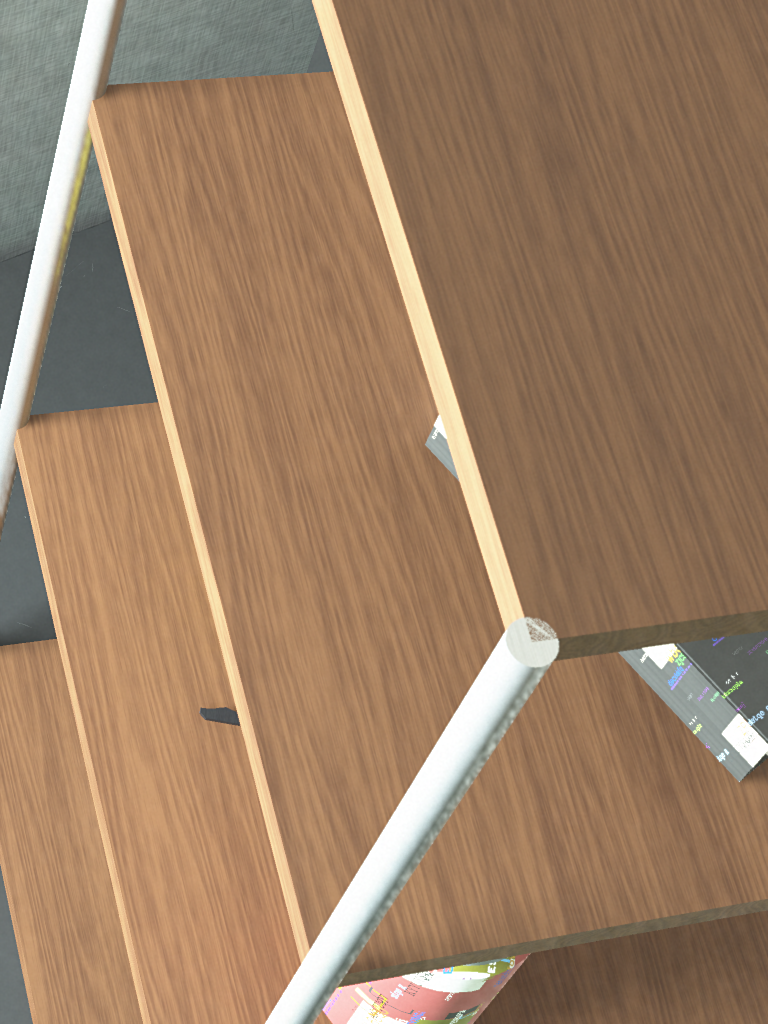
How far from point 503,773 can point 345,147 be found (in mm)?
272

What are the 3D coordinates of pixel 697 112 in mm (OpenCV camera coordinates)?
(90, -115, 753)

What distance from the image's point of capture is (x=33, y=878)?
1.39 m

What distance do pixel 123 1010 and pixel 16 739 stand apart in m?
0.16

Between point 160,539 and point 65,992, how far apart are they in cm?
28.4

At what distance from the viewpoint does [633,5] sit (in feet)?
2.52

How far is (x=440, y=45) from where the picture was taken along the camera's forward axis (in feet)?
2.44

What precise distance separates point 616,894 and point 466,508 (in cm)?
15.6

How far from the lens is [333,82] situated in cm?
105.3

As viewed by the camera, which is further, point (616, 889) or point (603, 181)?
point (616, 889)

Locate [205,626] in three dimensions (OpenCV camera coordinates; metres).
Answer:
(-0.082, 0.053, 1.203)

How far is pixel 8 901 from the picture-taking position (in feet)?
4.57

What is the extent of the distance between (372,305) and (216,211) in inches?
2.78

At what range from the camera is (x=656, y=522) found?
679 mm

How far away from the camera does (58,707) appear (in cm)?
144.1

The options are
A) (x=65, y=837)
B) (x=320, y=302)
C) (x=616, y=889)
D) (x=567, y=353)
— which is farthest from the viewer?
(x=65, y=837)

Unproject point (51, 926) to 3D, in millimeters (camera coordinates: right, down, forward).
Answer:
(-175, 219, 1378)

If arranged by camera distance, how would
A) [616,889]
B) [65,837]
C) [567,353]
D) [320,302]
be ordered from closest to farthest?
[567,353] < [616,889] < [320,302] < [65,837]

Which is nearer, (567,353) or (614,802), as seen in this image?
(567,353)

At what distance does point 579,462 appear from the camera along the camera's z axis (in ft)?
2.24

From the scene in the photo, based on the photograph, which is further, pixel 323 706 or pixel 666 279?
pixel 323 706

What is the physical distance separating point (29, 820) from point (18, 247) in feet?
1.28

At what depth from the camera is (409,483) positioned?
968 mm
